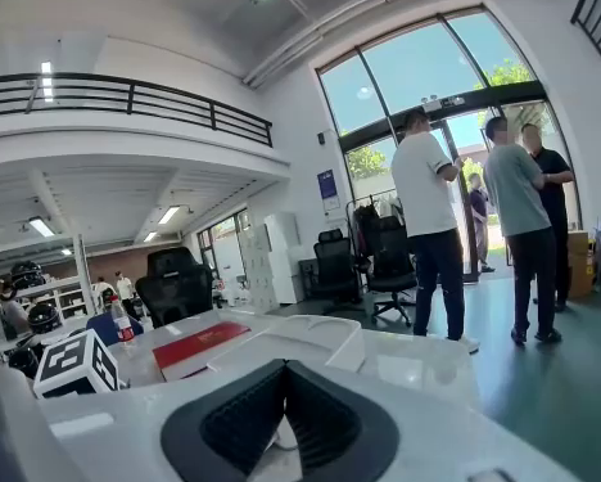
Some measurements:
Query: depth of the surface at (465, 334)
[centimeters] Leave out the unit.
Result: 123.5
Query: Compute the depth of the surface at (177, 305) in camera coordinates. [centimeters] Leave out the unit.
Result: 109.6
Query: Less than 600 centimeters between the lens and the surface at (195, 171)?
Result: yes
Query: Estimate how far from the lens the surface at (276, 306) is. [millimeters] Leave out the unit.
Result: 3421
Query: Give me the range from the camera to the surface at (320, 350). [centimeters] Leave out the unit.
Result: 29.2
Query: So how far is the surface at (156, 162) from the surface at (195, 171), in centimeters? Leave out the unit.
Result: 104.9
